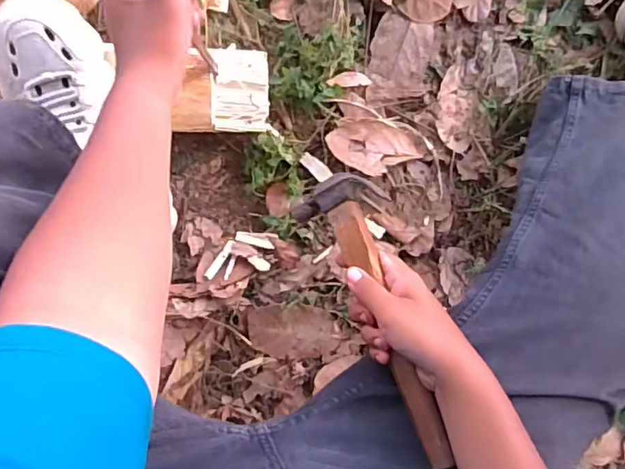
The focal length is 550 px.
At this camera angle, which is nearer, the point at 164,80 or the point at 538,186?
the point at 164,80

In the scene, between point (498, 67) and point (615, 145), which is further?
point (498, 67)

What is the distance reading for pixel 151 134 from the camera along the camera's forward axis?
41.0 centimetres

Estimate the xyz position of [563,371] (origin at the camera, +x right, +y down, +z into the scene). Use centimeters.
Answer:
(22.2, 12.1, 46.8)

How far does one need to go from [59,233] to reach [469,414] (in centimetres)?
32.4

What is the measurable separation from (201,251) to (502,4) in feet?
1.667

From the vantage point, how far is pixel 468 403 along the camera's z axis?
1.406 ft

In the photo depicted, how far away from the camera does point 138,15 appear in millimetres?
448

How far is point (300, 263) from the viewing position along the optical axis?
71.0cm

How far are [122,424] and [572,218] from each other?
0.481m

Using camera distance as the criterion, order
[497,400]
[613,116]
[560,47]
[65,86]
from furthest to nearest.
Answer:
[560,47] → [613,116] → [65,86] → [497,400]

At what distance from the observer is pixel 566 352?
469 mm

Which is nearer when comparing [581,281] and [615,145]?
[581,281]

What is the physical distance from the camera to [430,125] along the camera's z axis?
28.90 inches

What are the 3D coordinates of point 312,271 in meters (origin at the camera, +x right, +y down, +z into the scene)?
(0.000, 0.049, 0.710)

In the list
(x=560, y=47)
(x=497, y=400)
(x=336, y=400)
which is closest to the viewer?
(x=497, y=400)

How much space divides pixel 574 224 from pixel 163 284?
1.367ft

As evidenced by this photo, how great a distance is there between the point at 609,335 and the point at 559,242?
116mm

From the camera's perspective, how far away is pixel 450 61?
73.0 cm

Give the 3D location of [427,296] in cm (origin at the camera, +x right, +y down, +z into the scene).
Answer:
(9.9, 5.3, 46.5)

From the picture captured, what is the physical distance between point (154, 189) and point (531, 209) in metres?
0.399

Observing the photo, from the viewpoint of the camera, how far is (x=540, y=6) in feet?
2.407

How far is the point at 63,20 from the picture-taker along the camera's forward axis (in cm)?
56.2
